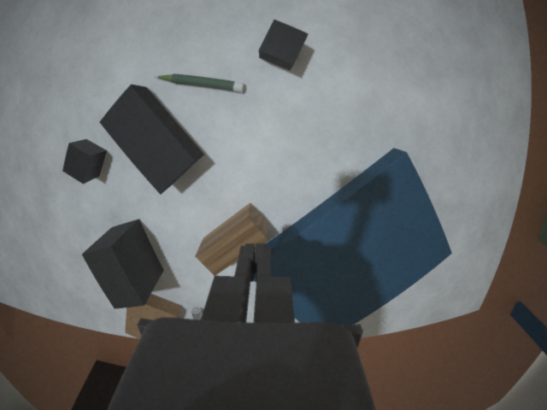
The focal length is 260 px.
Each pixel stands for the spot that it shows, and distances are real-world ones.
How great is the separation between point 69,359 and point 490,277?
2.72 metres

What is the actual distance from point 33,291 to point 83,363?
78.37 inches

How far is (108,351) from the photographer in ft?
4.57

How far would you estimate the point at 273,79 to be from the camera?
24.1 centimetres

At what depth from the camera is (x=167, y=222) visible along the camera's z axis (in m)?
0.29

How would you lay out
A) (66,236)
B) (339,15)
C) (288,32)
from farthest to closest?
1. (66,236)
2. (339,15)
3. (288,32)

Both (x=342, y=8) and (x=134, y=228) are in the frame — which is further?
(x=134, y=228)

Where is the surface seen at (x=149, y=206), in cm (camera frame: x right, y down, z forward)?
(-14.6, 0.2, 28.1)

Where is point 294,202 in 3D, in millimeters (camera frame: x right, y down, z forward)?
(23, -3, 286)

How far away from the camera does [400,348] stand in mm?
1448

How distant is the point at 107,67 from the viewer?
0.730 ft

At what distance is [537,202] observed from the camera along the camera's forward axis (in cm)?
112.4

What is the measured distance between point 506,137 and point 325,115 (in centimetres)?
28.8

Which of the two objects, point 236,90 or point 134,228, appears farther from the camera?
point 134,228

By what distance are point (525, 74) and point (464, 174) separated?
0.708 ft

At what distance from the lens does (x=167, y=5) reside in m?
0.20

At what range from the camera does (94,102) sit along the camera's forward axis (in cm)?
23.5
